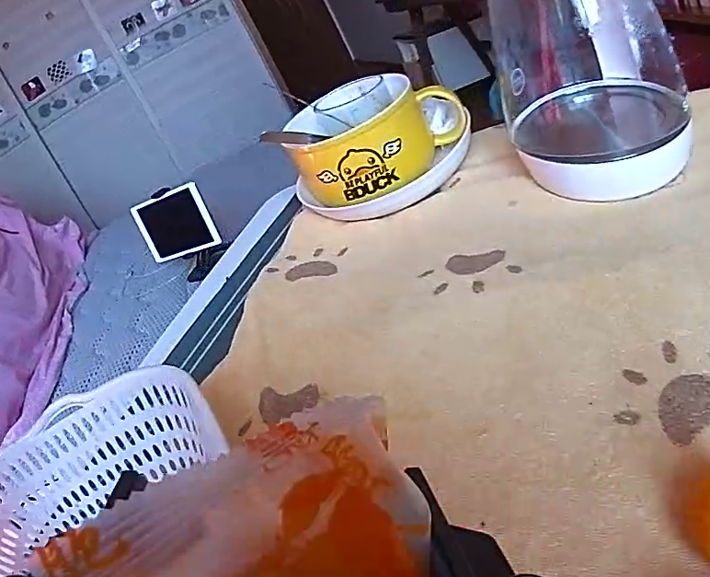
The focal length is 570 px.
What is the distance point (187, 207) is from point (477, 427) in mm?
1167

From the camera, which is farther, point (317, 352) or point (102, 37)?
point (102, 37)

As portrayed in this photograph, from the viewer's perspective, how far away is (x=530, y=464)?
246 mm

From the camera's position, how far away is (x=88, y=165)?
334.6cm

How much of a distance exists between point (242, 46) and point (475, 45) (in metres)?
1.455

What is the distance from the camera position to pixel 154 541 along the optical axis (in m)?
0.078

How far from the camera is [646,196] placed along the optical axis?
36.6 cm

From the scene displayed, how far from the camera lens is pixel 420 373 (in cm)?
32.0

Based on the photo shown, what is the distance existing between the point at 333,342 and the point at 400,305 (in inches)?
1.98

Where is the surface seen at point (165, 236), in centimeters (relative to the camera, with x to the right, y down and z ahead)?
(-48.2, -14.0, 139.2)

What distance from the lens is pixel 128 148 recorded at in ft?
11.108

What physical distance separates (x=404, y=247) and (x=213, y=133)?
334.8 centimetres

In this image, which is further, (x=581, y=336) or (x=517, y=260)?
(x=517, y=260)

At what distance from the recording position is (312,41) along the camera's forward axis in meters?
5.132

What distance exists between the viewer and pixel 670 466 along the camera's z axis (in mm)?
213

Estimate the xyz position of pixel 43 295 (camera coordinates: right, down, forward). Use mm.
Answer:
(-970, 10, 1588)

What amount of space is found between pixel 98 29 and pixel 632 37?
11.657 ft

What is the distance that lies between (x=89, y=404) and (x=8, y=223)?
202.0 centimetres

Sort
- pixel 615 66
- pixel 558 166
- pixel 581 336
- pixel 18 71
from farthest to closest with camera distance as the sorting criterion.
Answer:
1. pixel 18 71
2. pixel 558 166
3. pixel 615 66
4. pixel 581 336

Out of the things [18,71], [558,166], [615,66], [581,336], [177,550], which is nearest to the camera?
[177,550]

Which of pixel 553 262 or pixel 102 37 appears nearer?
pixel 553 262

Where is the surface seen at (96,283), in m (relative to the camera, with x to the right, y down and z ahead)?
(-0.866, -0.026, 1.768)

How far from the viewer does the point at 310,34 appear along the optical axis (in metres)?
5.098
